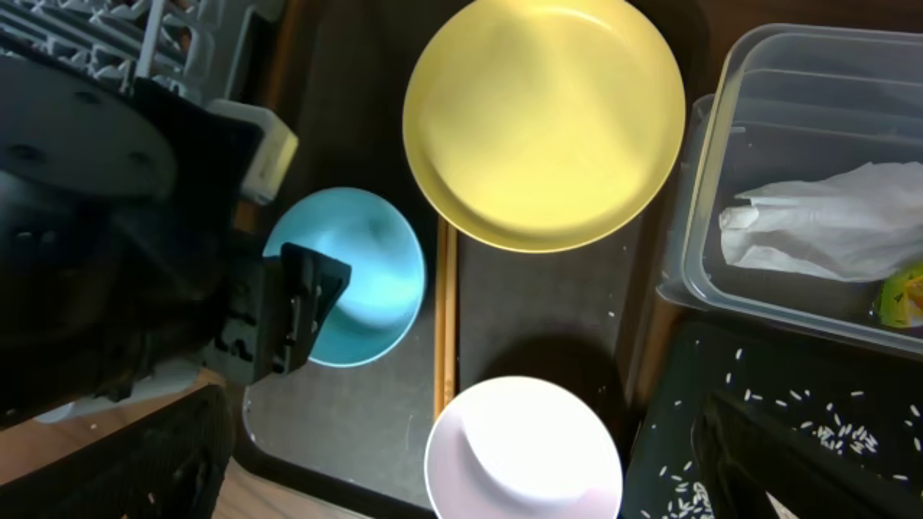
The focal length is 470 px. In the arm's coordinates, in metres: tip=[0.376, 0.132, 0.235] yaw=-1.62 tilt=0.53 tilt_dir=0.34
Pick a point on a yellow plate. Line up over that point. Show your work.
Yellow plate: pixel (545, 103)
Going straight down, the gripper lands at: (533, 328)
Gap right in the image ≈ 0.009 m
Gap up in the image ≈ 0.159 m
Image right, in the arm's axes = (cos(yaw), sin(yaw)) = (cos(-1.62), sin(-1.62)) = (-0.049, -0.999)
Image up, in the arm's axes = (-sin(yaw), cos(yaw)) = (0.999, -0.049)
Move = gap right × image right + gap up × image up = 0.009 × (-0.049, -0.999) + 0.159 × (0.999, -0.049) = (0.158, -0.017) m
Goal = tip + move = (0.376, 0.132) + (0.158, -0.017) = (0.534, 0.115) m
Distance to move = √(0.158² + (-0.017)²) = 0.159 m
Lined up before moving (within 0.02 m)? 0.159 ≥ 0.02, so no
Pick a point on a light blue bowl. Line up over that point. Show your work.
Light blue bowl: pixel (341, 222)
Going straight down, the gripper lands at: (533, 328)
Gap right in the image ≈ -0.140 m
Gap up in the image ≈ 0.076 m
Image right, in the arm's axes = (cos(yaw), sin(yaw)) = (cos(-1.62), sin(-1.62)) = (-0.049, -0.999)
Image up, in the arm's axes = (-sin(yaw), cos(yaw)) = (0.999, -0.049)
Move = gap right × image right + gap up × image up = -0.140 × (-0.049, -0.999) + 0.076 × (0.999, -0.049) = (0.083, 0.136) m
Goal = tip + move = (0.376, 0.132) + (0.083, 0.136) = (0.459, 0.268) m
Distance to move = √(0.083² + 0.136²) = 0.159 m
Lined up before moving (within 0.02 m)? 0.159 ≥ 0.02, so no
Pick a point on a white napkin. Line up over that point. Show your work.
White napkin: pixel (834, 228)
Going straight down, the gripper lands at: (533, 328)
Gap right in the image ≈ 0.176 m
Gap up in the image ≈ 0.064 m
Image right, in the arm's axes = (cos(yaw), sin(yaw)) = (cos(-1.62), sin(-1.62)) = (-0.049, -0.999)
Image up, in the arm's axes = (-sin(yaw), cos(yaw)) = (0.999, -0.049)
Move = gap right × image right + gap up × image up = 0.176 × (-0.049, -0.999) + 0.064 × (0.999, -0.049) = (0.055, -0.179) m
Goal = tip + move = (0.376, 0.132) + (0.055, -0.179) = (0.431, -0.047) m
Distance to move = √(0.055² + (-0.179)²) = 0.187 m
Lined up before moving (within 0.02 m)? 0.187 ≥ 0.02, so no
